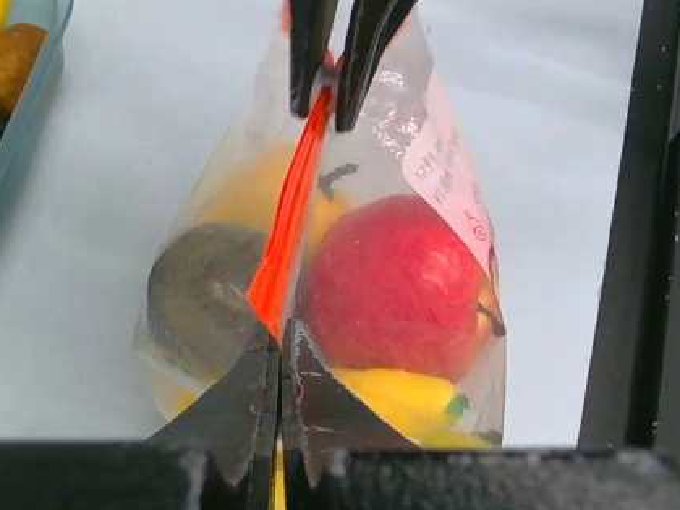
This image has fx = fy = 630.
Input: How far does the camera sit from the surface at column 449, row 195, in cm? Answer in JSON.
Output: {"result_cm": 23.8}
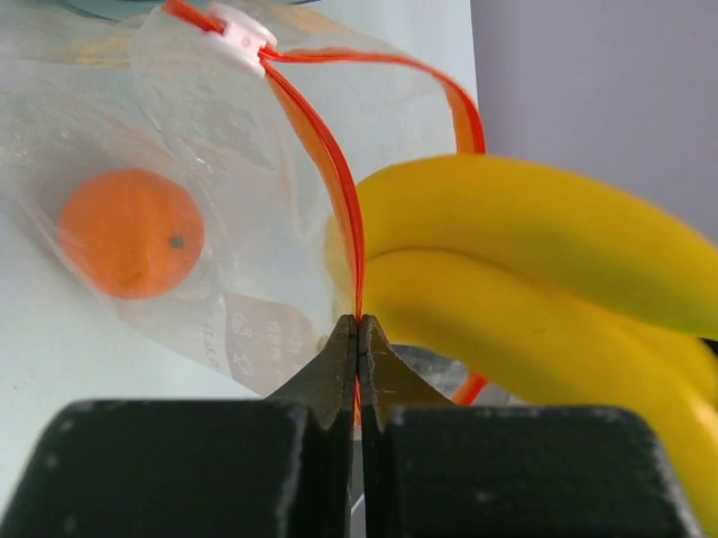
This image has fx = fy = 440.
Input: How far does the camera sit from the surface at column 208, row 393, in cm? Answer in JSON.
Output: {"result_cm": 35.6}
